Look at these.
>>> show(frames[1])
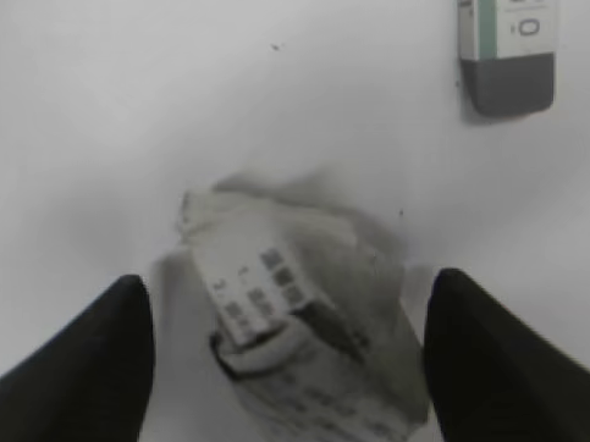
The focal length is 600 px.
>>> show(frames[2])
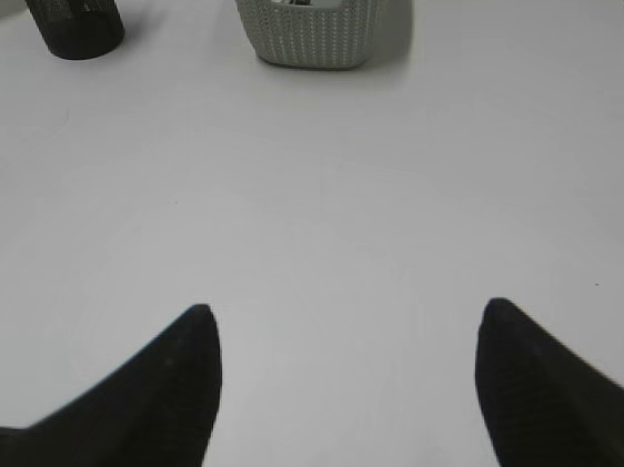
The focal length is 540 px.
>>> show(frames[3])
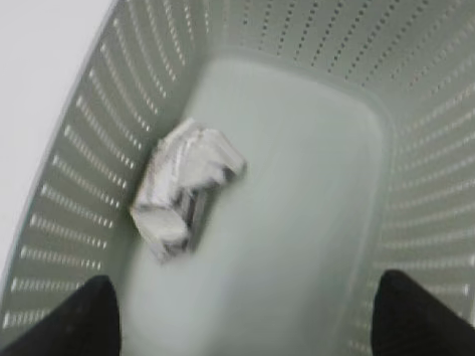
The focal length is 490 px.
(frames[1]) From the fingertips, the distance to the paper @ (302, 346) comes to 14 millimetres.
